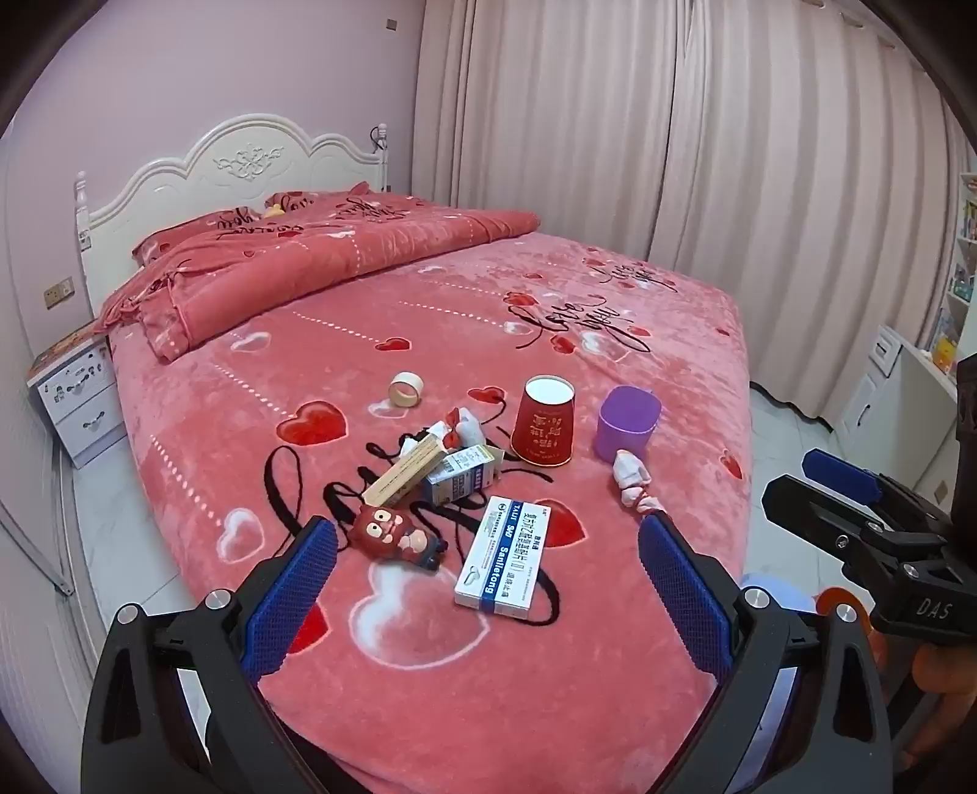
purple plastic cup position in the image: x=626, y=422
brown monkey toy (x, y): x=394, y=532
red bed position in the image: x=428, y=672
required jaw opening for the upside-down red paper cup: 6 cm
